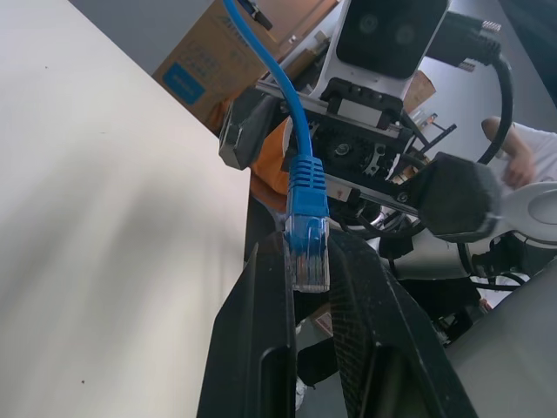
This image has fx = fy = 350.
**Question:** Say the depth of pixel (3,132). Use centimeters. Digits only.
**Answer:** 25.3

**Question:** Say the depth of pixel (406,83). Use centimeters. Digits only.
**Answer:** 15.5

**Question:** Say the depth of pixel (213,195). Use centimeters. Digits only.
**Answer:** 44.3

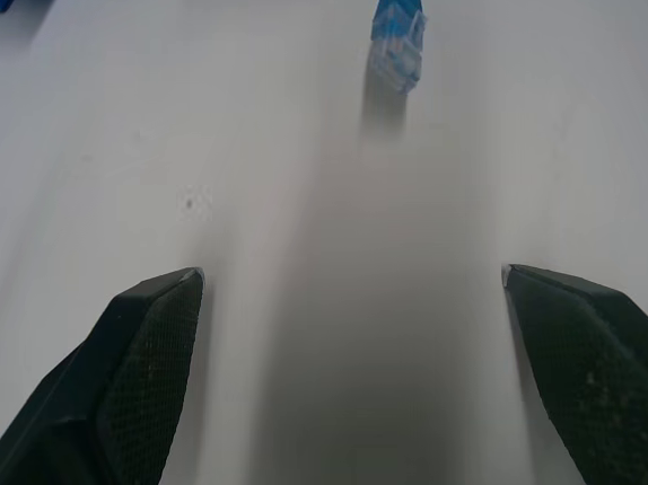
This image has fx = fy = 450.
**Question:** Say the depth of pixel (454,425). Use centimeters. Digits only.
**Answer:** 9.8

**Question:** Say the depth of pixel (635,422). Use centimeters. Digits only.
**Answer:** 6.2

**Question:** Say the depth of pixel (356,118). Use centimeters. Digits only.
**Answer:** 12.8

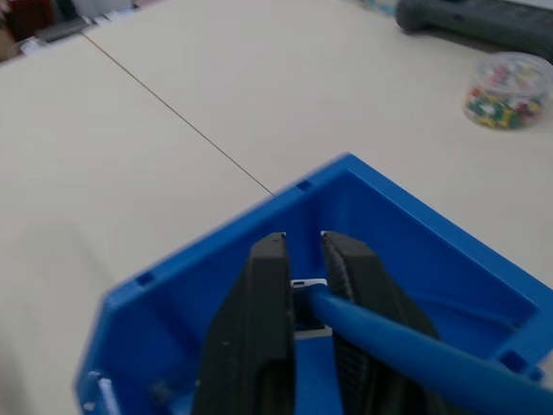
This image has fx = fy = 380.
**Question:** Say the depth of pixel (167,358). Use centimeters. Digits only.
**Answer:** 18.6

**Question:** Say the depth of pixel (201,369). Use centimeters. Digits only.
**Answer:** 6.0

**Question:** Say the depth of pixel (205,272). Use centimeters. Digits only.
**Answer:** 17.3

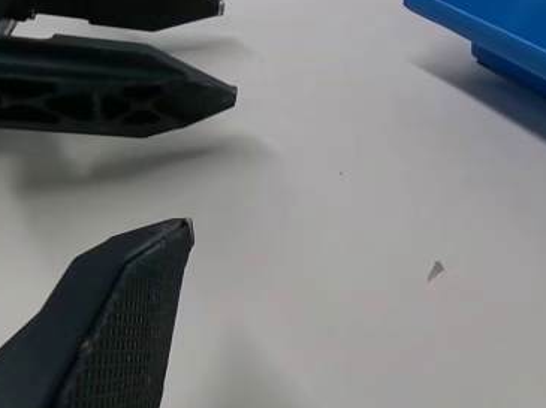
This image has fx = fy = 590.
**Question:** Say the depth of pixel (175,123). Use centimeters. Digits only.
**Answer:** 18.0

**Question:** Say the depth of pixel (100,404). Use centimeters. Digits only.
**Answer:** 6.8

**Question:** Say the depth of pixel (536,174). Use centimeters. Digits only.
**Answer:** 16.9

